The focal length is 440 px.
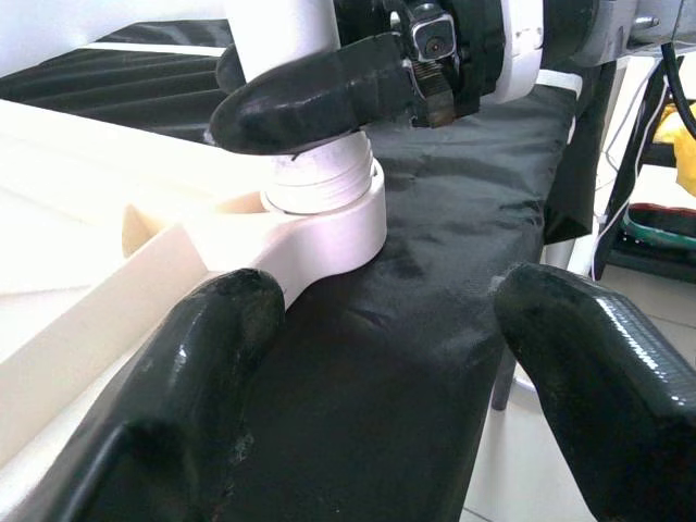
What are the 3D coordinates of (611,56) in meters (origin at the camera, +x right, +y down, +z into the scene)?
(0.095, -0.074, 0.159)

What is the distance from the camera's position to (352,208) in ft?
0.613

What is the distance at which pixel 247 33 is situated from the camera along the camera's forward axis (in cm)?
13.7

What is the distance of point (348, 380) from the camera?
0.166m

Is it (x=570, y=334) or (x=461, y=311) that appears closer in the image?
(x=570, y=334)

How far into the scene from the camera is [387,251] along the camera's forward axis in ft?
0.711

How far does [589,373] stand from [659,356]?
0.033 ft

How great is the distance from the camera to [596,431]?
2.65 inches

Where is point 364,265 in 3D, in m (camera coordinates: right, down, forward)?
(0.007, 0.002, 0.211)

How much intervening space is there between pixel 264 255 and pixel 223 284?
0.085 m

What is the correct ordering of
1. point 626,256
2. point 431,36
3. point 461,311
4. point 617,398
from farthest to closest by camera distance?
point 626,256
point 461,311
point 431,36
point 617,398

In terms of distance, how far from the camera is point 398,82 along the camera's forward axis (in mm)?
131

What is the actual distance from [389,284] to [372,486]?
0.087 meters

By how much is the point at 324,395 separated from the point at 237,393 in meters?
0.095

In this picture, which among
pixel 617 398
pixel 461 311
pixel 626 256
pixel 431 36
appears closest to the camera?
pixel 617 398

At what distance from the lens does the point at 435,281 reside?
0.197 m

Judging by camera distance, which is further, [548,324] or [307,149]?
[307,149]

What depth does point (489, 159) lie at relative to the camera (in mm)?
270

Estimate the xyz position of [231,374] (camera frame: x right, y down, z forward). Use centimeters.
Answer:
(-1.9, 1.8, 6.9)

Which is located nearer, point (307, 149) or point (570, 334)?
point (570, 334)

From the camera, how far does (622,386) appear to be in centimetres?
6.2

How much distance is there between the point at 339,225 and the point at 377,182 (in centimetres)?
2.9

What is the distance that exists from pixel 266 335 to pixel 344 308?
0.338 ft
